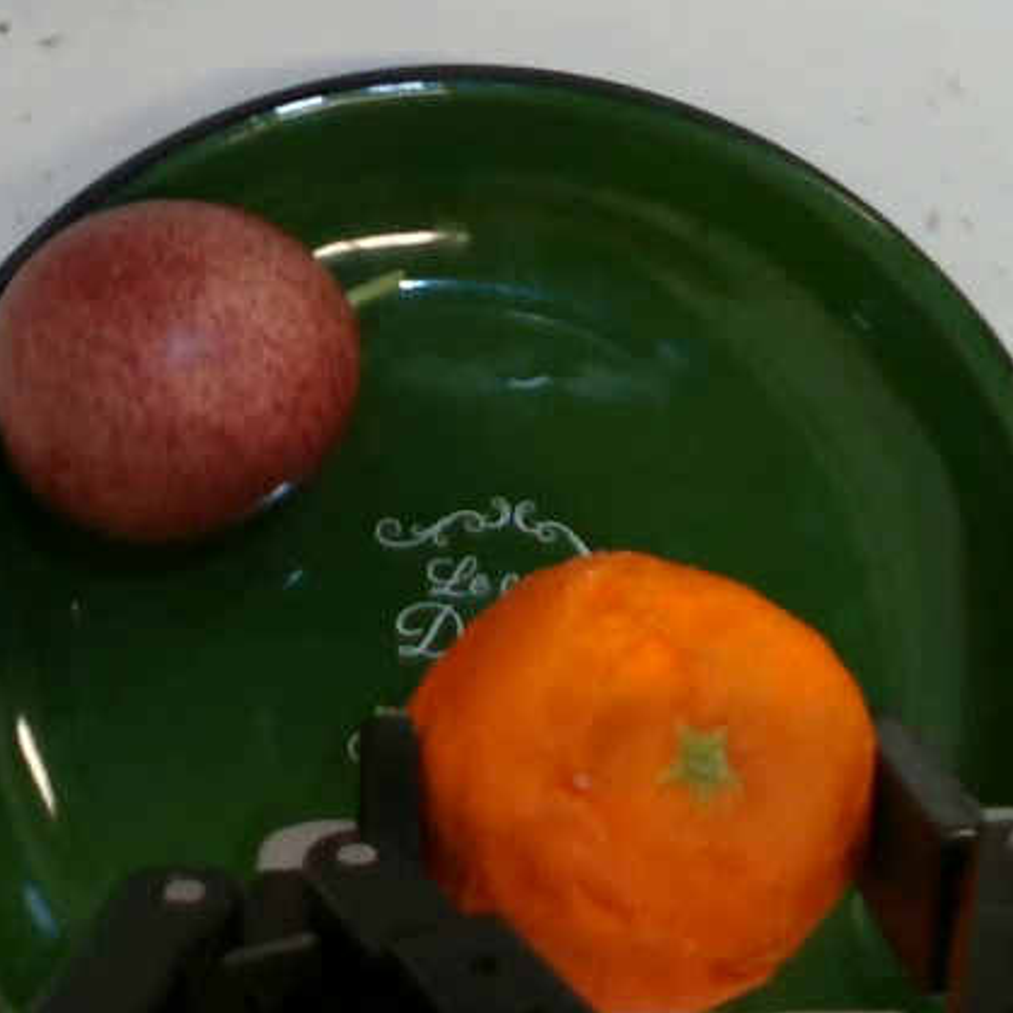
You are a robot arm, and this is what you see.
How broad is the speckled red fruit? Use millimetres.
66

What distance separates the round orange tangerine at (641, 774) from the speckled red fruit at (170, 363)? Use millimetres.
118

